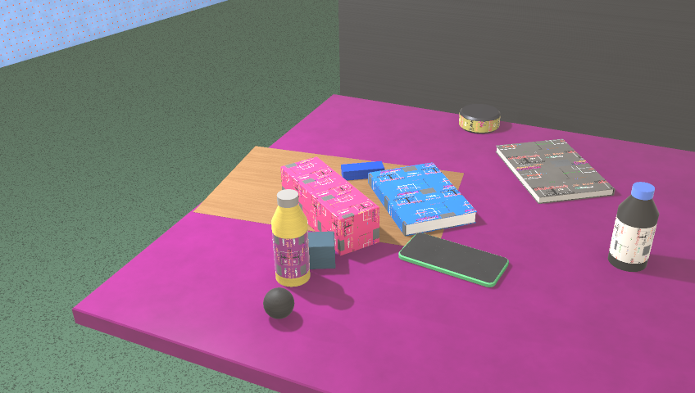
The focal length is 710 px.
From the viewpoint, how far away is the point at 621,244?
1048 mm

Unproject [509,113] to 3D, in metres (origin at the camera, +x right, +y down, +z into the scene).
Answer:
(0.361, -0.186, 1.586)

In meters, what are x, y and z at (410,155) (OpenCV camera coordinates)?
(0.123, -0.080, 1.399)

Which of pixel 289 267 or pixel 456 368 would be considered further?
pixel 289 267

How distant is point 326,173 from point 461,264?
0.282 metres

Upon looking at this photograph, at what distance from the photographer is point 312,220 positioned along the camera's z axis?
1.165m

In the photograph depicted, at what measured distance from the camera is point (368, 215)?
110.0 cm

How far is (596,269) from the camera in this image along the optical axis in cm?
106.7

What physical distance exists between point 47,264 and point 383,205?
1.392m

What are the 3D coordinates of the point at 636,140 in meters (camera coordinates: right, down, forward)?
(0.608, -0.118, 1.496)

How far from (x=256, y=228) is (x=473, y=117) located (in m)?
0.545

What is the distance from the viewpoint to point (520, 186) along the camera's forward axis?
1288mm

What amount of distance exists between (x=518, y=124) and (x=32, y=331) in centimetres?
138.6

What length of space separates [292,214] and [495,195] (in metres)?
0.435

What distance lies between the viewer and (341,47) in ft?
5.528

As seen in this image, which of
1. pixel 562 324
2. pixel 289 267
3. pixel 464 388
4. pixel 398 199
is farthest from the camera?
pixel 398 199

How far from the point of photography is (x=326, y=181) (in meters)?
1.176

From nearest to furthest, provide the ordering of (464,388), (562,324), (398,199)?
(464,388) → (562,324) → (398,199)

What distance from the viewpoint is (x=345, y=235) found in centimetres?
109.3

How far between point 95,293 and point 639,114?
1107 mm

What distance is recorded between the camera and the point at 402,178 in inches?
50.08

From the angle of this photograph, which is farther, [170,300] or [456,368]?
[170,300]

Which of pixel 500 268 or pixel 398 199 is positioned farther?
pixel 398 199
